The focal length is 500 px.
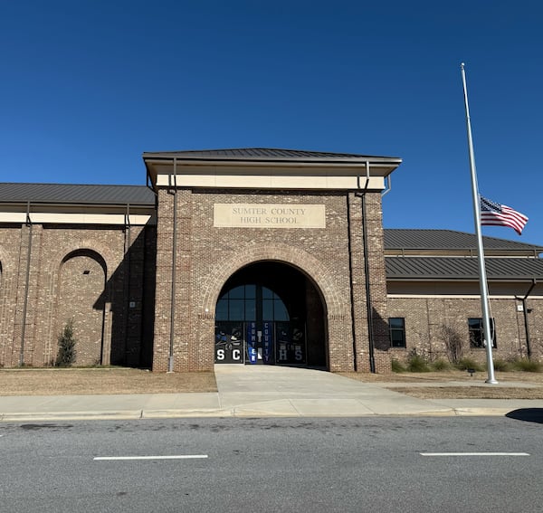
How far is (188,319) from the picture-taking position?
811 inches

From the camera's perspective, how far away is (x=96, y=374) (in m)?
19.8

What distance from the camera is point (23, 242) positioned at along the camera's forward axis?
83.5ft

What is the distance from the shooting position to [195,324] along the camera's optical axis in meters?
20.7

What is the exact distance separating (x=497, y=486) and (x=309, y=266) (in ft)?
53.2

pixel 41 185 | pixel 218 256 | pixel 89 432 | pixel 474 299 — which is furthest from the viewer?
pixel 41 185

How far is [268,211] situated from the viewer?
2198 cm

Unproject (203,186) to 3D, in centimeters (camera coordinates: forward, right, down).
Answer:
(2172, -299, -305)

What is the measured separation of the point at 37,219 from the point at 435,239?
25.9m

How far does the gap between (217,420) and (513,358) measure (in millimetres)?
21090

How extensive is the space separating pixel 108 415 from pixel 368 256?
1401 centimetres

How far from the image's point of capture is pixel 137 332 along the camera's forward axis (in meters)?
25.3

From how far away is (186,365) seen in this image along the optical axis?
20219mm

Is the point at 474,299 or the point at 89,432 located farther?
the point at 474,299

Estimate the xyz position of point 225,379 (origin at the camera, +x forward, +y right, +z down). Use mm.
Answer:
(17844, -1641, 4419)

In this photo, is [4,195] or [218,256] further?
[4,195]

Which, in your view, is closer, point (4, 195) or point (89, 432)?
point (89, 432)

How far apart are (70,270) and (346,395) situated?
17.8m

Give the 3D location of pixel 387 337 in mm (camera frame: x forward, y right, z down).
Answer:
(21078, 4932, 3416)

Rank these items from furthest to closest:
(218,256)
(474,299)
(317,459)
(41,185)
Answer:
(41,185) > (474,299) > (218,256) > (317,459)

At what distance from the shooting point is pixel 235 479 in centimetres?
588

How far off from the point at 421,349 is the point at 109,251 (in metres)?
17.1

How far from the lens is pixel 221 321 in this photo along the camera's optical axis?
26109 mm
